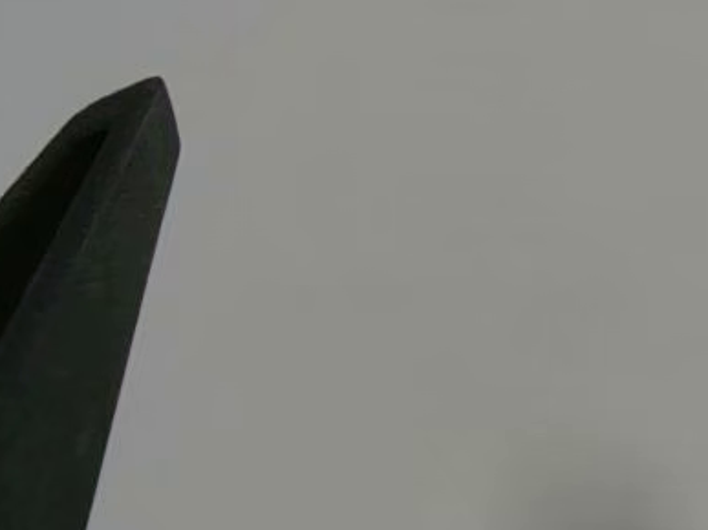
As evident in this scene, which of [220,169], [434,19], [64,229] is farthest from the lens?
[434,19]

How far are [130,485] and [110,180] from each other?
0.457 ft

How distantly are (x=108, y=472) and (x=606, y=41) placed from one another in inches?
6.77

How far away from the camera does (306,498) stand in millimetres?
228

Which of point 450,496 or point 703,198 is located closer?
point 450,496

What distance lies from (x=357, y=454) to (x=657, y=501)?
0.058 meters

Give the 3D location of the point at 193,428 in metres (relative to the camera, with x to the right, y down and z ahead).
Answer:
(-0.030, 0.032, 0.243)

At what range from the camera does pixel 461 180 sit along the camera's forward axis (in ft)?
0.935

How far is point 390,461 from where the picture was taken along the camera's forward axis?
0.231m

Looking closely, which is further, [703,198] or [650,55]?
[650,55]

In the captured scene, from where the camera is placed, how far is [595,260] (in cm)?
26.0

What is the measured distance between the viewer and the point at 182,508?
23.0 cm

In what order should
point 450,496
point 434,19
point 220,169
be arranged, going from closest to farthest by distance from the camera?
point 450,496 < point 220,169 < point 434,19

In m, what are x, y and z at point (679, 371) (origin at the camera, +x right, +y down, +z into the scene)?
(0.066, 0.022, 0.234)

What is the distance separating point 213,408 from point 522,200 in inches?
3.37

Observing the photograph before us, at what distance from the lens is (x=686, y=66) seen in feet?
0.999

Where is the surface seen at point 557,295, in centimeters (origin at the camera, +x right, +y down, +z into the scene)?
(4.5, 0.7, 25.4)

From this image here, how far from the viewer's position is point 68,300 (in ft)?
0.317

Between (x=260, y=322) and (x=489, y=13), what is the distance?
0.126 meters

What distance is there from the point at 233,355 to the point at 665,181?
0.351ft

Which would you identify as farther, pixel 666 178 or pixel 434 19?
pixel 434 19

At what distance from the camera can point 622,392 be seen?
0.764ft

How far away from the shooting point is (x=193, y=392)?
9.86 inches
